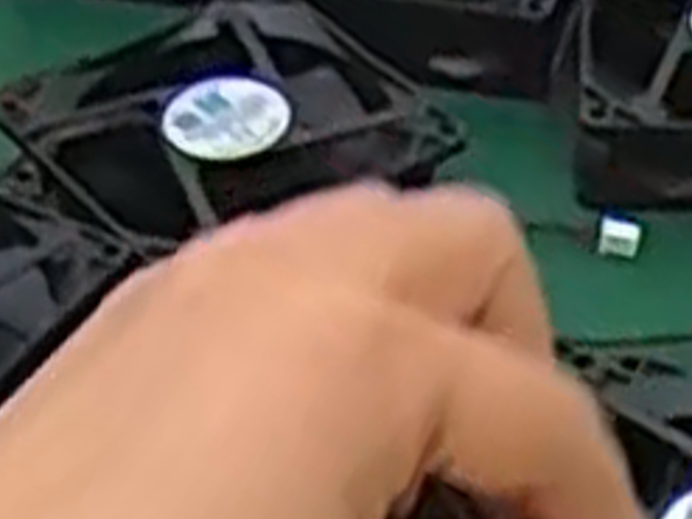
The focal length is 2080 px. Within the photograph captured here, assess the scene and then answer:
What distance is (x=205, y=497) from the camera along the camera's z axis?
0.28m

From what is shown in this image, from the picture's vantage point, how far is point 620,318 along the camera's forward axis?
44.2 cm

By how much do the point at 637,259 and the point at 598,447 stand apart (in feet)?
0.46

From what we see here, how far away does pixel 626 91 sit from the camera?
473 mm

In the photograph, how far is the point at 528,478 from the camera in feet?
1.04

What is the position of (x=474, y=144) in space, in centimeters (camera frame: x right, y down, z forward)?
(2.9, -2.6, 46.5)

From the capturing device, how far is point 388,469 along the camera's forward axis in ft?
0.96

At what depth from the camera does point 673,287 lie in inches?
17.76

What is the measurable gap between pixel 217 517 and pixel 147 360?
0.03m

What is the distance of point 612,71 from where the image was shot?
48.1 cm

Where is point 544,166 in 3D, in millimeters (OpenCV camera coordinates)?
(45, -21, 471)

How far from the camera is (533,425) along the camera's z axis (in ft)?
1.02

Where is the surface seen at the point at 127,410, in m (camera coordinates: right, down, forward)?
(-0.030, 0.021, 0.288)

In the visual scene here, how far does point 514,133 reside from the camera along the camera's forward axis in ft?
1.56
